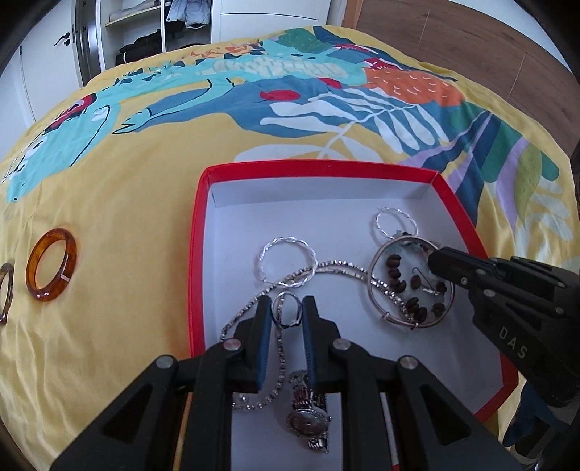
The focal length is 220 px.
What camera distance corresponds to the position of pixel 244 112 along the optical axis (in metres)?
0.242

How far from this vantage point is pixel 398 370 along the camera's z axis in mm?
62

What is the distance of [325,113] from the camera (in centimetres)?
25.4

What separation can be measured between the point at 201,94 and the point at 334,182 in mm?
283

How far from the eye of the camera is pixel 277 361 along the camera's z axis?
4.43 inches

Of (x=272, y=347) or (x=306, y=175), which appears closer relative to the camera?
(x=272, y=347)

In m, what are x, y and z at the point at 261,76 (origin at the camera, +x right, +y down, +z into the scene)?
(-0.049, -0.322, 0.338)

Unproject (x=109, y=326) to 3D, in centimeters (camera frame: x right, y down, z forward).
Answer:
(-11.6, 5.4, 10.4)

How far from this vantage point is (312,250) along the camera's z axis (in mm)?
151

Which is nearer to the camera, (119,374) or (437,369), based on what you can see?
(119,374)

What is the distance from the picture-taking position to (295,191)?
166 millimetres

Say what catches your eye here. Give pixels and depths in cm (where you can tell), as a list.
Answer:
- small ring (287, 312)
- red box (198, 254): 10.9 cm
- amber bangle (52, 263)
- chain necklace (326, 270)
- darker ring (4, 292)

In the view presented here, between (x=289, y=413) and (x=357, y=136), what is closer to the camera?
(x=289, y=413)

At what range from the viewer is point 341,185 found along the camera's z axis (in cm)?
16.8

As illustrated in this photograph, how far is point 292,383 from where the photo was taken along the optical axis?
10.3cm

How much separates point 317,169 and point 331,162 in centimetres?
1.1

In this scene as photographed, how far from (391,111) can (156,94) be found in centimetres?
42.7

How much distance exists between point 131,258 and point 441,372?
0.778 feet
